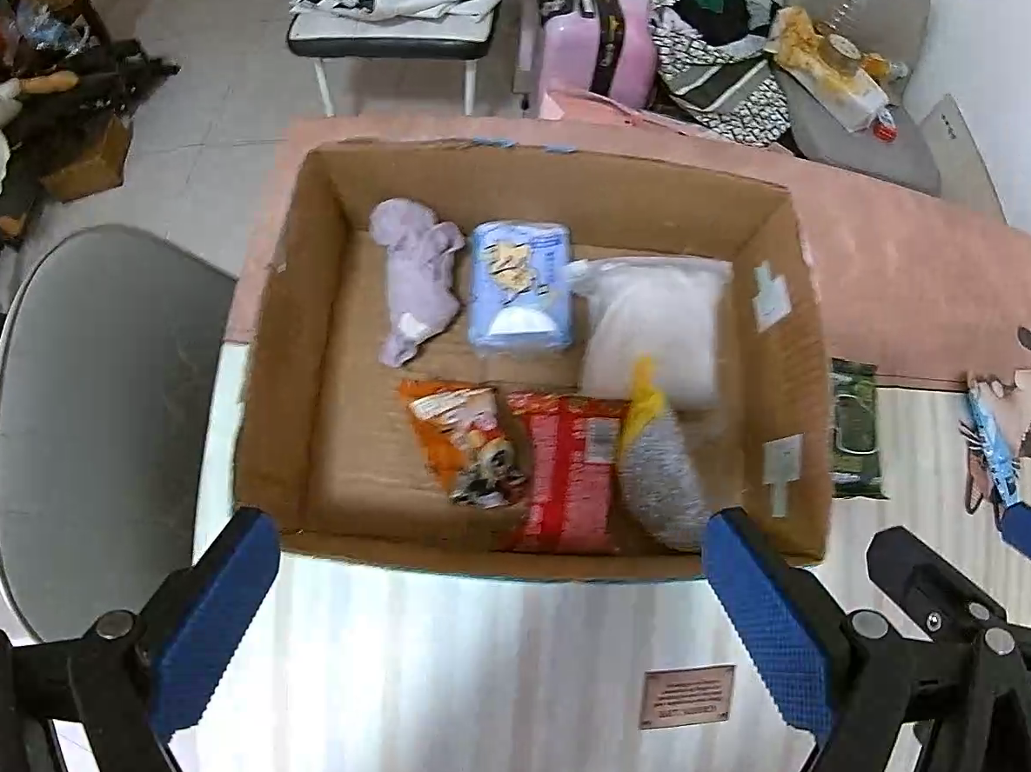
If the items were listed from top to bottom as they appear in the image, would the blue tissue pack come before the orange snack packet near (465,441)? yes
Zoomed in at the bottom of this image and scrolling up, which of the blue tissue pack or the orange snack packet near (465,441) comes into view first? the orange snack packet
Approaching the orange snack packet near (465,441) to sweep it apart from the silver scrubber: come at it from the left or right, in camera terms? right
